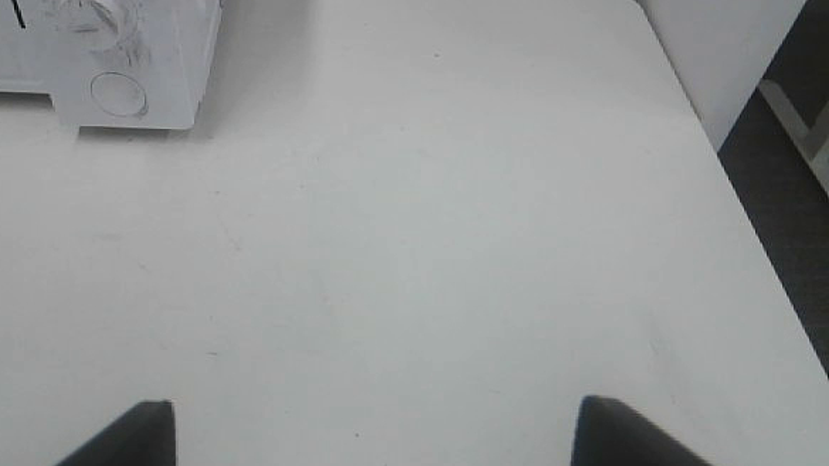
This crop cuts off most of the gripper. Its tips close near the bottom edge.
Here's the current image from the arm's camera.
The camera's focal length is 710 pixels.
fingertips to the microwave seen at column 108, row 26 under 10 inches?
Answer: No
